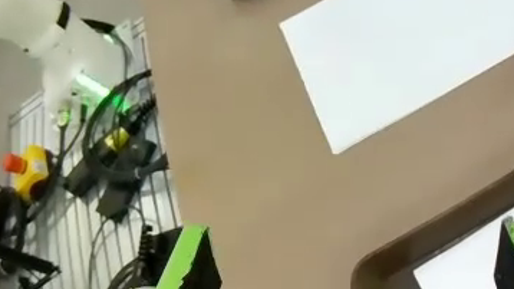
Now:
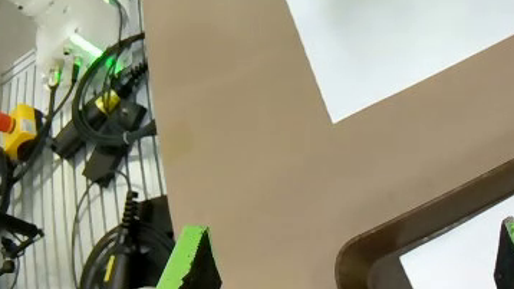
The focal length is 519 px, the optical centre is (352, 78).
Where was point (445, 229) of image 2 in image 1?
[455, 241]
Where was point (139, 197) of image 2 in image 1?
[154, 230]
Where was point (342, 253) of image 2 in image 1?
[357, 271]
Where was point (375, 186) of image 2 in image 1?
[385, 204]
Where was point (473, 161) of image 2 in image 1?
[478, 174]
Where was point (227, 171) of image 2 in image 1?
[240, 199]
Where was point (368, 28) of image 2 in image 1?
[369, 53]
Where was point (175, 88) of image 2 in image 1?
[185, 122]
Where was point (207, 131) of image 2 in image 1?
[218, 162]
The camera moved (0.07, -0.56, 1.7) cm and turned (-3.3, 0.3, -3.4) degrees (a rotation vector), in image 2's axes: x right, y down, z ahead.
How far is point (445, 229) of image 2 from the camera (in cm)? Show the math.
In image 1: (455, 241)
Lens distortion: too large to triangulate
Depth ≈ 42.6 cm
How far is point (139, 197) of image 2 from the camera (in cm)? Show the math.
In image 1: (154, 230)
Lens distortion: too large to triangulate
Depth ≈ 72.6 cm
